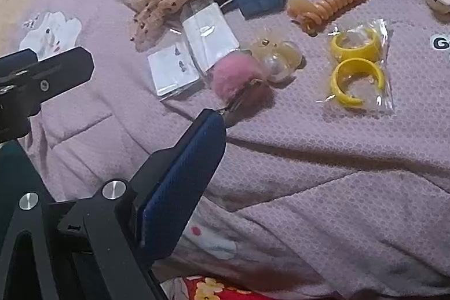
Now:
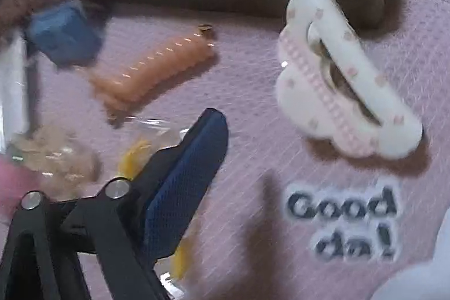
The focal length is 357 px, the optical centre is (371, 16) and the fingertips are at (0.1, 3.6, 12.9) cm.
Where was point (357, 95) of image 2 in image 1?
out of view
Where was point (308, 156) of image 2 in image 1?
[438, 23]
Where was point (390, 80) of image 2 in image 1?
out of view
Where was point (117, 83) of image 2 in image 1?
[317, 6]
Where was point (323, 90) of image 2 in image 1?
out of view
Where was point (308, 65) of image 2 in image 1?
out of view
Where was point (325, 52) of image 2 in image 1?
out of view
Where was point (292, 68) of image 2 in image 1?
out of view
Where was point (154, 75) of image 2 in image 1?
[339, 2]
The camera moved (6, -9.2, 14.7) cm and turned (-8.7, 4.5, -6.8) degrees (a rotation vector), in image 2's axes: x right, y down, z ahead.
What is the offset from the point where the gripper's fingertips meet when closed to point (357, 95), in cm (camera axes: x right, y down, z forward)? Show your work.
Same point in image 1: out of view, so can't triangulate
Depth by eye ≈ 13.3 cm
Right of the camera = (x - centre x) · depth / focal length = (357 - 371) · 13.3 / 357 = -0.5 cm
Down from the camera = (y - centre y) · depth / focal length = (95 - 16) · 13.3 / 357 = 2.9 cm
From the fingertips = (right, down, depth) - fingertips = (-0.5, 2.9, 13.3) - (0.1, 3.6, 12.9) = (-0.6, -0.7, 0.4) cm
Would the fingertips close on that exact spot? maybe
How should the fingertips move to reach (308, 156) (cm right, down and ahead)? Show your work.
Same point in image 1: (438, 23)
Lens distortion: significant, but it mostly cancels in the depth
With the camera's turn undone = (438, 23) rotated by (8.7, -4.5, 6.8) degrees = (412, -25)
Shift in y = -25 - 156 = -181 px
Pixels from centre = -25 - 16 = -41 px
Depth = (focal length · move down - pixels from centre · move ahead) / shift = (357 · (-9.2) - (-41) · 14.7) / (-181) = (-3284.4 - (-602.7)) / (-181) = -2681.7 / (-181) = 14.8 cm
Right of the camera ≈ -2.8 cm
Down from the camera ≈ 6.2 cm
From the fingertips = (right, down, depth) - fingertips = (-2.8, 6.2, 14.8) - (0.1, 3.6, 12.9) = (-2.9, 2.6, 1.9) cm
Would the fingertips close on that exact spot? no
